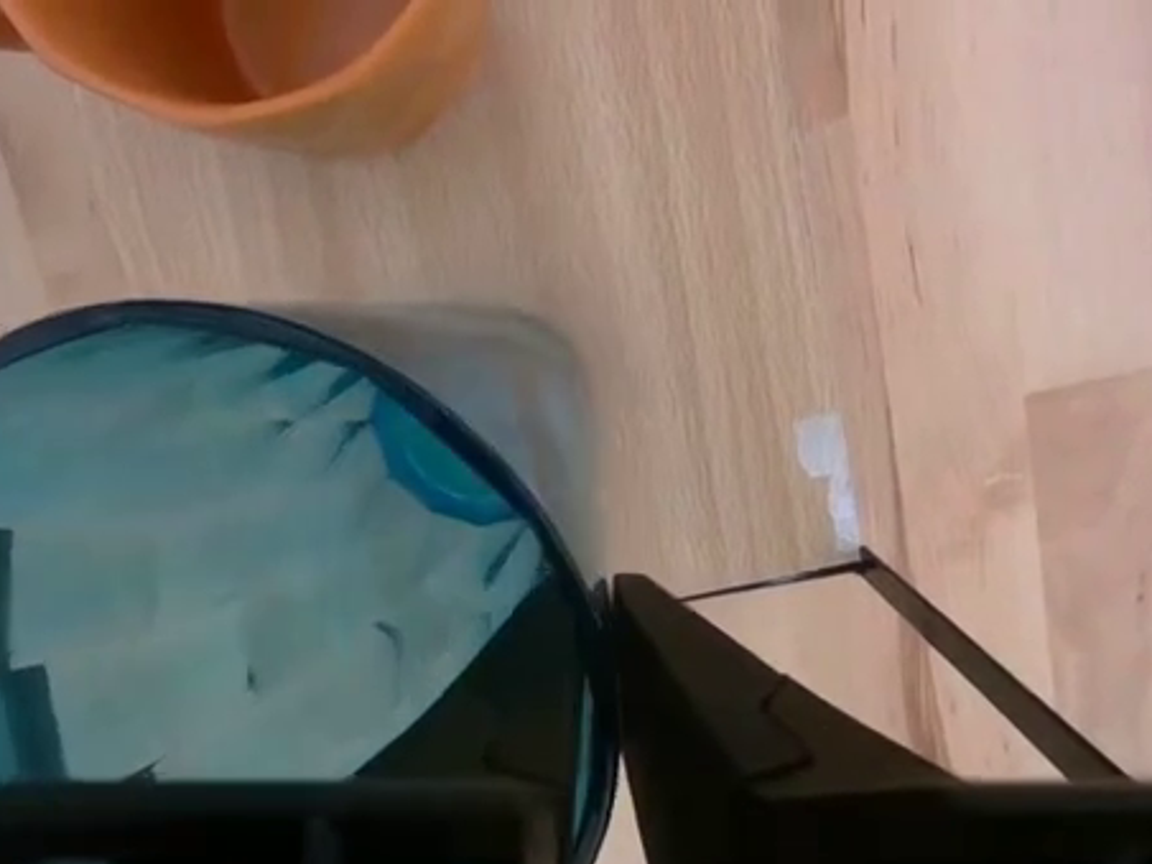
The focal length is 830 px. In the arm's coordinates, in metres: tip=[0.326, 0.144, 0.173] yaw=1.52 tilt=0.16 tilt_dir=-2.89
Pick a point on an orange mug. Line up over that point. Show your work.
Orange mug: pixel (398, 54)
Spot straight below the gripper: (583, 411)
Gap right in the image ≈ -0.036 m
Gap up in the image ≈ 0.081 m
Image right, in the arm's axes = (cos(yaw), sin(yaw)) = (cos(1.52), sin(1.52)) = (0.051, 0.999)
Image up, in the arm's axes = (-sin(yaw), cos(yaw)) = (-0.999, 0.051)
Move = gap right · image right + gap up · image up = -0.036 · (0.051, 0.999) + 0.081 · (-0.999, 0.051) = (-0.083, -0.032) m
Target = tip + move = (0.326, 0.144) + (-0.083, -0.032) = (0.243, 0.112) m
Distance to move = √((-0.083)² + (-0.032)²) = 0.089 m
Lined up before the move (within 0.02 m)? 0.089 ≥ 0.02, so no
